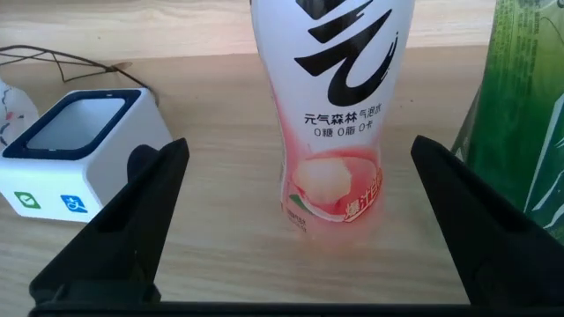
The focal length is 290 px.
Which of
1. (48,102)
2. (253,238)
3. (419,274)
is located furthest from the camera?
(48,102)

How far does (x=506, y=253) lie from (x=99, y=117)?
29.0 centimetres

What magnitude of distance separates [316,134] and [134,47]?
22.03 inches

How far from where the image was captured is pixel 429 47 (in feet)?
1.32

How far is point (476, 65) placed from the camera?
348 mm

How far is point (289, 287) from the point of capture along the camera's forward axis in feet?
0.59

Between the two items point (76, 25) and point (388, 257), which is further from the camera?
point (76, 25)

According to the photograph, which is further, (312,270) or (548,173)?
(312,270)

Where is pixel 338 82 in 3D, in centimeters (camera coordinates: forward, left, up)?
(11.1, -2.2, 3.0)

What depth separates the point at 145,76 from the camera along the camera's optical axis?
488 millimetres

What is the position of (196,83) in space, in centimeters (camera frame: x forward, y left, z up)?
(43.5, 12.8, 11.5)

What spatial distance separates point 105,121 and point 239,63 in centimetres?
26.5

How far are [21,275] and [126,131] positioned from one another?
4.98 inches

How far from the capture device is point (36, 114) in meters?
0.36

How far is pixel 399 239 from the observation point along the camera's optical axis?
0.20 m

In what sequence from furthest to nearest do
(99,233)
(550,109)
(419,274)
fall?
(419,274), (550,109), (99,233)

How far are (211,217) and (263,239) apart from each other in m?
0.05

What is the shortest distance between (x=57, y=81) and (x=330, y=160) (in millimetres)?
601

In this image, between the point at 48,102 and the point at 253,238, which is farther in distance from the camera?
the point at 48,102

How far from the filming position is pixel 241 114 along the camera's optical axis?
13.62 inches

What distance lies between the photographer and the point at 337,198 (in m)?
0.15

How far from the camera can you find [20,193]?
0.732 ft

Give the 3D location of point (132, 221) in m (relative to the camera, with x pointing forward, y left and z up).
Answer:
(0.077, 0.040, -0.017)
